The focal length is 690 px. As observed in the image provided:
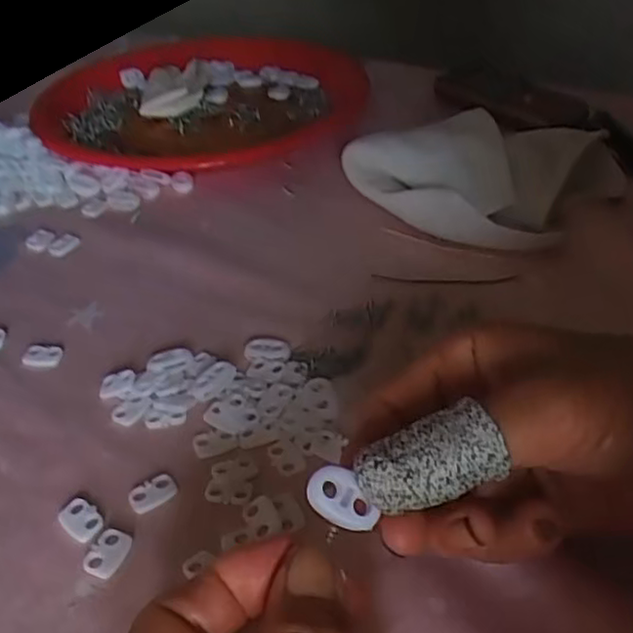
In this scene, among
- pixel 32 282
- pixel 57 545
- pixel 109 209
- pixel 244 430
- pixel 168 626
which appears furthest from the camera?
pixel 109 209

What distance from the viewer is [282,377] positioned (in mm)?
316

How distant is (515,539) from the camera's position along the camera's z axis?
0.213 m

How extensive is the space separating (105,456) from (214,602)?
0.425 ft

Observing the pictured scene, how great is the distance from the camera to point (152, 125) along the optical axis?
53.3cm

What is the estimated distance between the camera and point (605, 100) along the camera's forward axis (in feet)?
1.760

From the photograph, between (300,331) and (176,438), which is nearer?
(176,438)

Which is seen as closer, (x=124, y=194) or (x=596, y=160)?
(x=596, y=160)

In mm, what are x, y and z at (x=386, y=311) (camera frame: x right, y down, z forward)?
(37, -3, 360)

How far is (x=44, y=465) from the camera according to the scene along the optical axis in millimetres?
288

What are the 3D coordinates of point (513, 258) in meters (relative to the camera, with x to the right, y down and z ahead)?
(0.109, -0.032, 0.382)

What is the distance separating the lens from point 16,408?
0.313 meters

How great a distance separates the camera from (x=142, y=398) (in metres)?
0.312

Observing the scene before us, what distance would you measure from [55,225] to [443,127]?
24.6 centimetres

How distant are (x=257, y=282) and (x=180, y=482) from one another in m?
0.136

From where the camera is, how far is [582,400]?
7.54 inches

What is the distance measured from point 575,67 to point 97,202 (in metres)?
0.736

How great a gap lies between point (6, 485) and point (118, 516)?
0.052 metres

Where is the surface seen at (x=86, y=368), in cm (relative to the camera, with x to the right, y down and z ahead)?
(-11.1, 2.5, 33.4)

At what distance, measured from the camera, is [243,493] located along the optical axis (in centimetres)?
27.0

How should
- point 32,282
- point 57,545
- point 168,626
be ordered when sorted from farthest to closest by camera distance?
point 32,282, point 57,545, point 168,626

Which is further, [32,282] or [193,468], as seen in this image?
[32,282]

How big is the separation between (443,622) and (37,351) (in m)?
0.231
